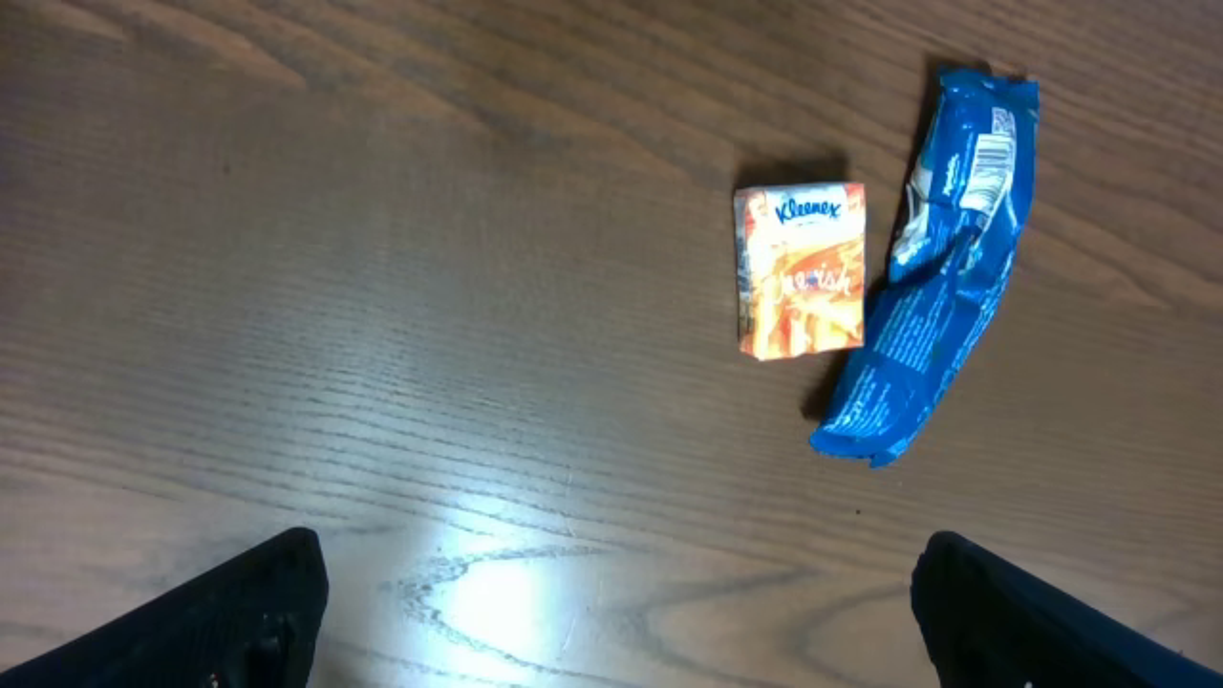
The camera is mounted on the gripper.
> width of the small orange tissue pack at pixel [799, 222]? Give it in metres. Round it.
0.06
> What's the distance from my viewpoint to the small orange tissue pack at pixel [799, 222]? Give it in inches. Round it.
10
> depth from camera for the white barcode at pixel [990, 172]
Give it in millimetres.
271
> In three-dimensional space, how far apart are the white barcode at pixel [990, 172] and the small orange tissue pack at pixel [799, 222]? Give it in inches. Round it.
4
